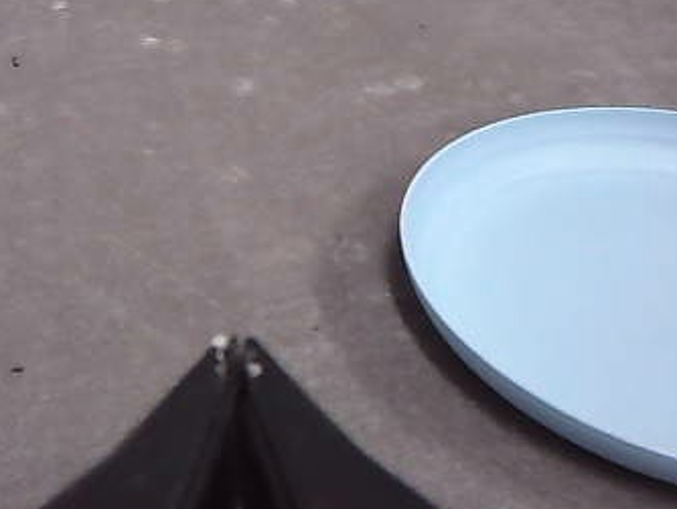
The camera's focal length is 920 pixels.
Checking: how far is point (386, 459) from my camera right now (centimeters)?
Roughly 27.9 cm from the viewpoint.
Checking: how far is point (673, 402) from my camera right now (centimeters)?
Roughly 30.0 cm from the viewpoint.
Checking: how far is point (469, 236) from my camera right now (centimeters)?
Roughly 36.0 cm from the viewpoint.
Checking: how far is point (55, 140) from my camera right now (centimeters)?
Roughly 41.8 cm from the viewpoint.
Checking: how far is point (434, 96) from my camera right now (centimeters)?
Roughly 47.3 cm from the viewpoint.
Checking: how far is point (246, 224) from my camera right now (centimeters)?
Roughly 37.1 cm from the viewpoint.
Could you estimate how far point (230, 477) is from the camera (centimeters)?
About 11.5 cm.
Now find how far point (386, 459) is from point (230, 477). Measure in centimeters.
That's roughly 17.0 cm.
